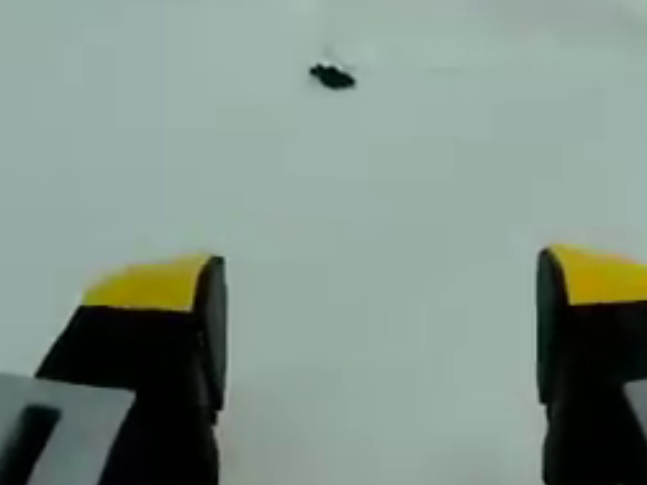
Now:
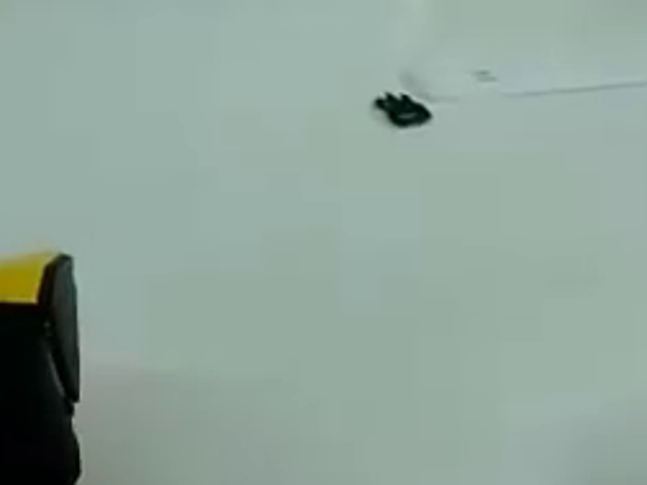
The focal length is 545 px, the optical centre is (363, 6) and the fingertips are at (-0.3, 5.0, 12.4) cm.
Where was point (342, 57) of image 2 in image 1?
[263, 46]
